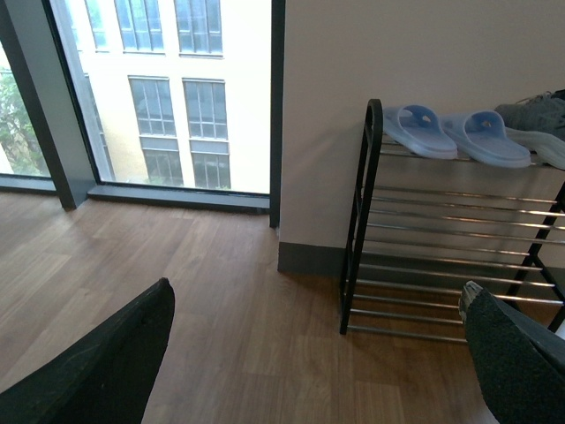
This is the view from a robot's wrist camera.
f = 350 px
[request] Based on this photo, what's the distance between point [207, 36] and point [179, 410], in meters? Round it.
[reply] Approximately 1.10 meters.
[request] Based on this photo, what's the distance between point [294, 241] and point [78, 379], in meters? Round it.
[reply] Approximately 0.94 meters.
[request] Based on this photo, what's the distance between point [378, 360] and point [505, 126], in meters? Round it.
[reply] Approximately 0.56 meters.
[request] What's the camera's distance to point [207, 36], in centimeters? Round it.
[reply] Looks like 117 centimeters.
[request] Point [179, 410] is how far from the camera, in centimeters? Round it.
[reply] 71 centimeters.
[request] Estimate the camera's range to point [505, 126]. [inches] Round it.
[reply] It's roughly 26 inches from the lens.
